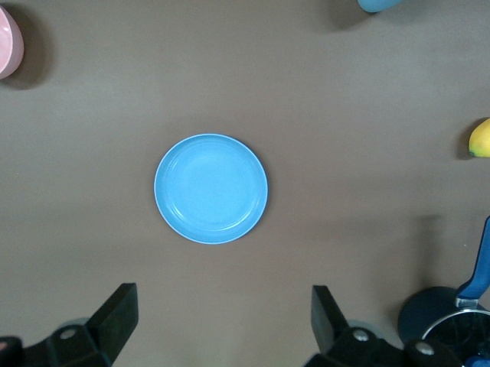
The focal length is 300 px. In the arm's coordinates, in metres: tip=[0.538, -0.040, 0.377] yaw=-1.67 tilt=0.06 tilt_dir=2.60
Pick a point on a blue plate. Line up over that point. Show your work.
Blue plate: pixel (210, 179)
Going straight down, the gripper lands at: (244, 181)
Offset right in the image ~ -0.062 m
Offset up in the image ~ 0.005 m
Image right, in the arm's axes = (cos(yaw), sin(yaw)) = (cos(-1.67), sin(-1.67)) = (-0.099, -0.995)
Image up, in the arm's axes = (-sin(yaw), cos(yaw)) = (0.995, -0.099)
Move = offset right * image right + offset up * image up = -0.062 * (-0.099, -0.995) + 0.005 * (0.995, -0.099) = (0.011, 0.061) m
Target = tip + move = (0.538, -0.040) + (0.011, 0.061) = (0.549, 0.021) m
Distance to move = sqrt(0.011**2 + 0.061**2) = 0.062 m
Lined up before moving (within 0.02 m)? 0.062 >= 0.02, so no
